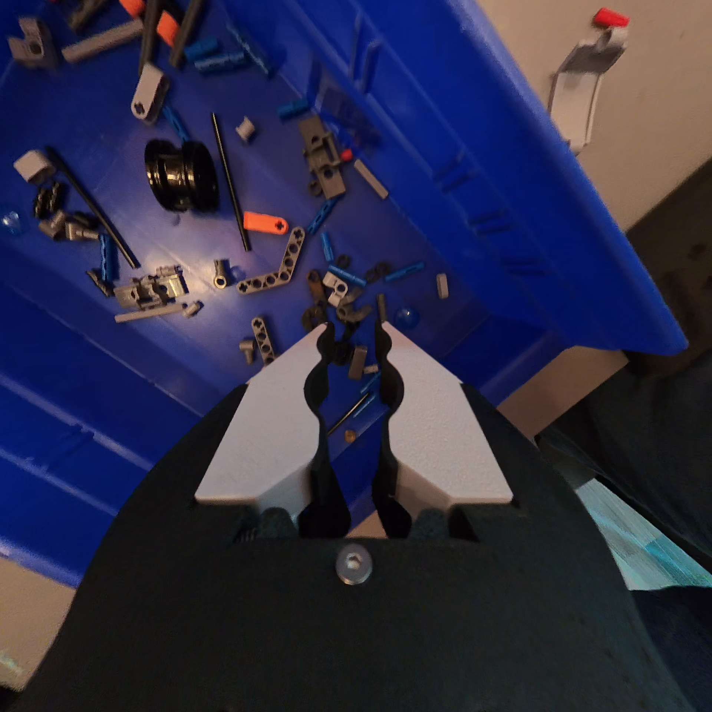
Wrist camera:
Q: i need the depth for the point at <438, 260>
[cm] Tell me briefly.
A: Depth: 17.9 cm.
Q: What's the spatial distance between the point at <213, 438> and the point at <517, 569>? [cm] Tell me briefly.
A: Estimated: 7.0 cm.
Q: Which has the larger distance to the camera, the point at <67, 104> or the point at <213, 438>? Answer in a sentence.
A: It would be the point at <67, 104>.
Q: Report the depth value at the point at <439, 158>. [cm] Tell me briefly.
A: Looks like 10.8 cm.
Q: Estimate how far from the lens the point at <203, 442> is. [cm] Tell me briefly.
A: About 7.5 cm from the camera.
